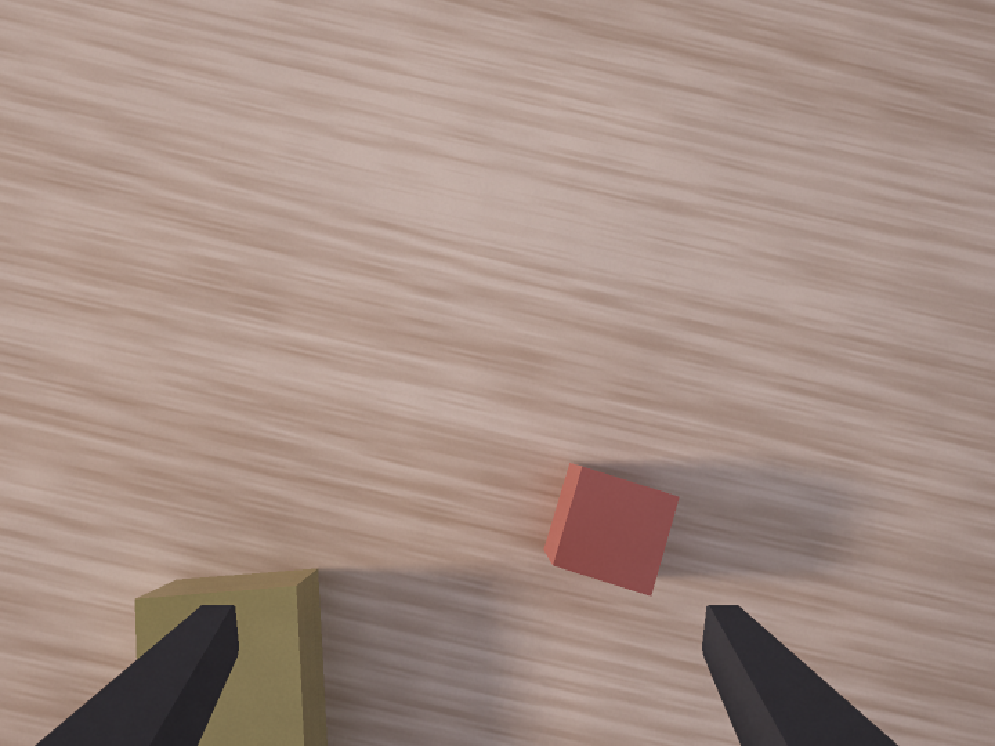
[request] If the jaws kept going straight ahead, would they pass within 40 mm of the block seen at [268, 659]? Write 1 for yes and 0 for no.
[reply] 0
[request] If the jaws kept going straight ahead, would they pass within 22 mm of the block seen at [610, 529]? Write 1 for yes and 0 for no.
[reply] 0
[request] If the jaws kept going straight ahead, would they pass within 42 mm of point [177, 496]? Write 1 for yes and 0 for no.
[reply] 0
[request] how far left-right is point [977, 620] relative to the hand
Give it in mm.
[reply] Something like 170 mm right.
